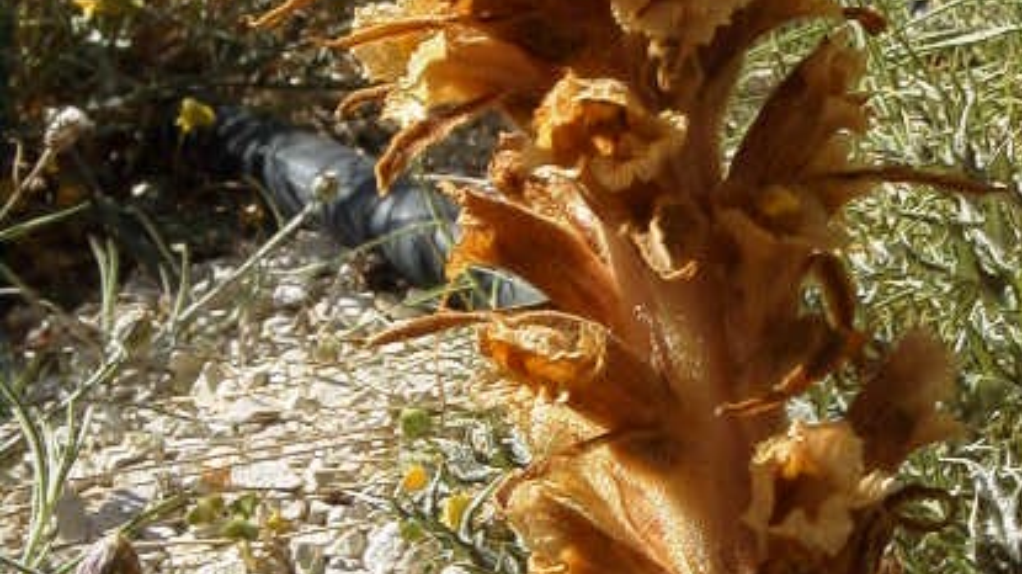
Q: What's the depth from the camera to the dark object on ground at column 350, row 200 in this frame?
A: 1743 millimetres
